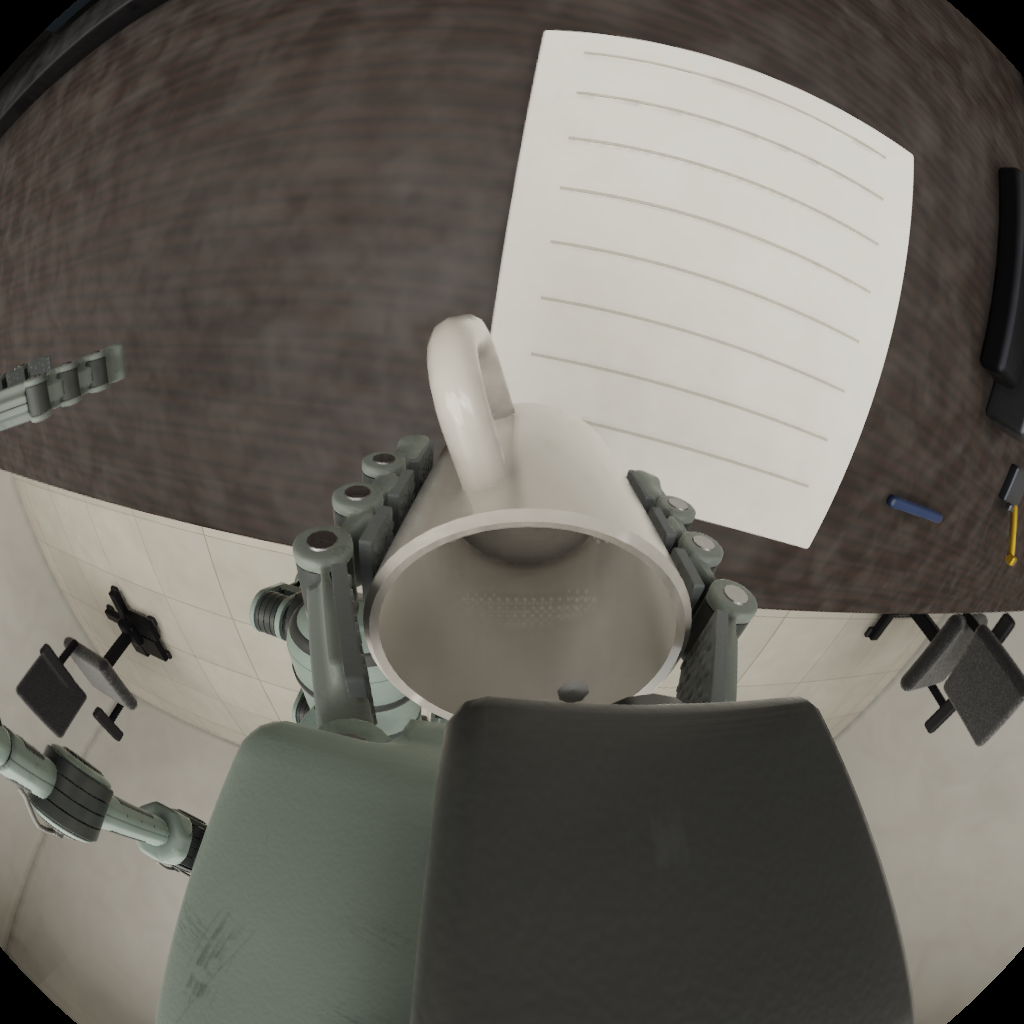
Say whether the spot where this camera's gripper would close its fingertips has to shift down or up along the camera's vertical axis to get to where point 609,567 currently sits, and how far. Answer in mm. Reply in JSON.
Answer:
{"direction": "down", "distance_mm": 28}

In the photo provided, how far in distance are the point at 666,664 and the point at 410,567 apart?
0.264ft

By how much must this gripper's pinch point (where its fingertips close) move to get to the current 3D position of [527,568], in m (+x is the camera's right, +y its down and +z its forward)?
(0.000, 0.032, 0.032)

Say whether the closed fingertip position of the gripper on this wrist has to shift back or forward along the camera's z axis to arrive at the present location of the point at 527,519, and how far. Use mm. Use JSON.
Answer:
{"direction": "back", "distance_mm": 75}

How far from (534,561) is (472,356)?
0.12 metres

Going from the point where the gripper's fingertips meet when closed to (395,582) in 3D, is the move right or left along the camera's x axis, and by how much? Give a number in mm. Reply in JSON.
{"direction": "left", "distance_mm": 38}

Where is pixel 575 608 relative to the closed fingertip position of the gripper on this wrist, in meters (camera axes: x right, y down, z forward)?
(0.018, 0.044, 0.002)

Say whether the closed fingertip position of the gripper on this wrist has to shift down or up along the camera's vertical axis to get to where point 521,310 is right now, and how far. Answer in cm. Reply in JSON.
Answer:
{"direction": "up", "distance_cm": 12.3}

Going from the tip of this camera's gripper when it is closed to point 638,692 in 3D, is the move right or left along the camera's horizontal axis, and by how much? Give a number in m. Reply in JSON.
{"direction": "right", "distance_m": 0.029}

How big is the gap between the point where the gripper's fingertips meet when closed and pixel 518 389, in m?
0.14

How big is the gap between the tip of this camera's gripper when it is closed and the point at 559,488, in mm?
66

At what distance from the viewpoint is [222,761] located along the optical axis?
7.449 feet

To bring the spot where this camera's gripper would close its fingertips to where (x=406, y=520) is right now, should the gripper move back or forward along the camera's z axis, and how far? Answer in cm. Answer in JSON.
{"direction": "back", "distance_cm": 5.1}

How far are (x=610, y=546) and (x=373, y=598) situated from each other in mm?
99

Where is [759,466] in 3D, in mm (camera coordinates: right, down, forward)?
(175, -32, 248)

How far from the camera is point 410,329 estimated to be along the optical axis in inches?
10.06

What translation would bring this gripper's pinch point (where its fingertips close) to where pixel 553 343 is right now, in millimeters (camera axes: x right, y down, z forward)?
(20, -102, 95)

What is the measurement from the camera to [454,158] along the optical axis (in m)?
0.19

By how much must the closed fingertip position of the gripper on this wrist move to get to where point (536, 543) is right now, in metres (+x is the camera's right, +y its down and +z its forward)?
(0.004, 0.020, 0.030)

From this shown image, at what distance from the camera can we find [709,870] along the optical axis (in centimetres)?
1.4
